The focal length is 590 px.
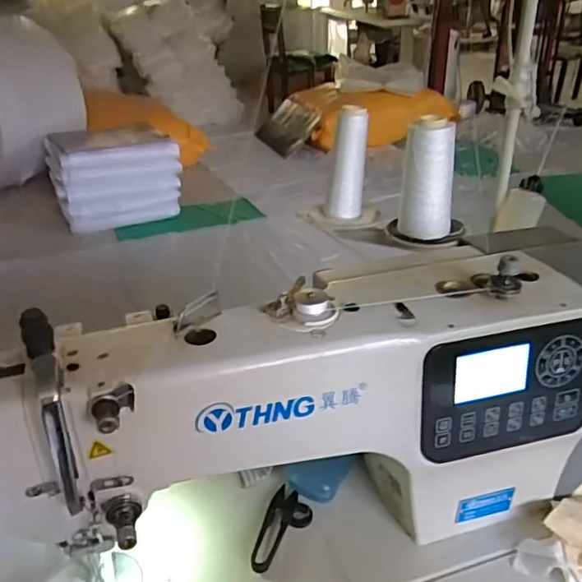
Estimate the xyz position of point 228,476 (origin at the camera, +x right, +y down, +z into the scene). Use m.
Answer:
(-0.063, 0.186, 0.594)

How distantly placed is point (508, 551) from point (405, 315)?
0.250 m

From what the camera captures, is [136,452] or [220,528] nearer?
[136,452]

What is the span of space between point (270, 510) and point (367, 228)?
49.4cm

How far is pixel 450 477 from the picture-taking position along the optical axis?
494 millimetres

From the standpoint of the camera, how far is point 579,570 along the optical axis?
0.489 metres

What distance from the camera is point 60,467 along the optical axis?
1.209ft

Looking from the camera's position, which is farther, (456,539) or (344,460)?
(344,460)

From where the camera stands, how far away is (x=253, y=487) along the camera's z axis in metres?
0.584

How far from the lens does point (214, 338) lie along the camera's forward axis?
41.3 cm

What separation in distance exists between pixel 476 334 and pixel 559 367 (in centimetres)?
8.3

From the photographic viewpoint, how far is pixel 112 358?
0.393m

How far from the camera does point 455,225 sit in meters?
0.908

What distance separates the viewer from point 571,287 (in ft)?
1.574

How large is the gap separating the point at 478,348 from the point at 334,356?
10.8cm

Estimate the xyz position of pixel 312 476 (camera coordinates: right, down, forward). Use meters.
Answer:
(0.021, 0.180, 0.575)

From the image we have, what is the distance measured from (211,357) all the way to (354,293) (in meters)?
0.136

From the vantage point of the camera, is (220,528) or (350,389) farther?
(220,528)

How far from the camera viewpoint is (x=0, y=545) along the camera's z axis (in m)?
0.481

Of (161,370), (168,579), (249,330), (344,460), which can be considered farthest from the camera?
(344,460)

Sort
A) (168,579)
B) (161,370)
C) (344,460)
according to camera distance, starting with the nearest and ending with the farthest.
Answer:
(161,370) → (168,579) → (344,460)

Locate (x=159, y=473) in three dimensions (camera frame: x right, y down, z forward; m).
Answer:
(-0.091, 0.126, 0.409)

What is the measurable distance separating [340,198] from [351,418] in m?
0.550
